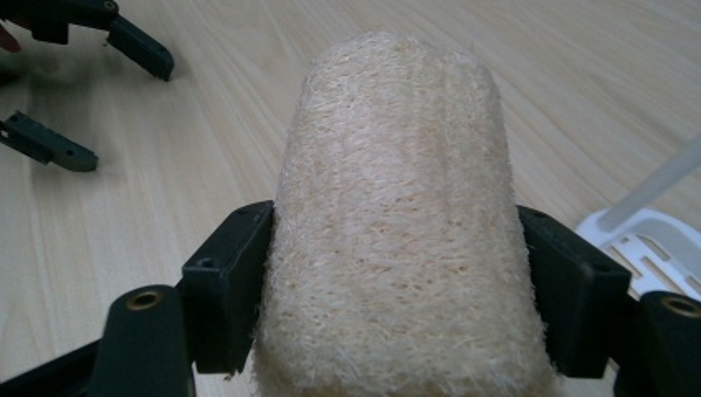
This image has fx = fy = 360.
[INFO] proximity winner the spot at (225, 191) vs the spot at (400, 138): the spot at (400, 138)
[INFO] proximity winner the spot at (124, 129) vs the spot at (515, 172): the spot at (515, 172)
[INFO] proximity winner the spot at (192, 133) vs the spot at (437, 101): the spot at (437, 101)
